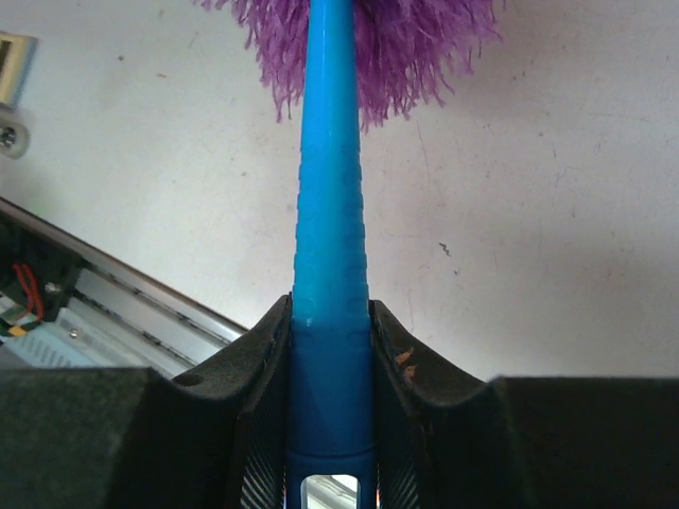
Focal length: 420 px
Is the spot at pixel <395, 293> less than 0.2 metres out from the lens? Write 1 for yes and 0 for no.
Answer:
0
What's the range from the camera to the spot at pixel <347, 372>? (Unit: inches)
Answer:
Close to 4.0 inches.
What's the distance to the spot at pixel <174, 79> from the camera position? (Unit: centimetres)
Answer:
I'd say 39.2 centimetres.
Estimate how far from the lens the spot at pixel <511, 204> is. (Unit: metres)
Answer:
Close to 0.276 metres.
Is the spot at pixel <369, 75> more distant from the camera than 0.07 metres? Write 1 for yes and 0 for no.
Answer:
1
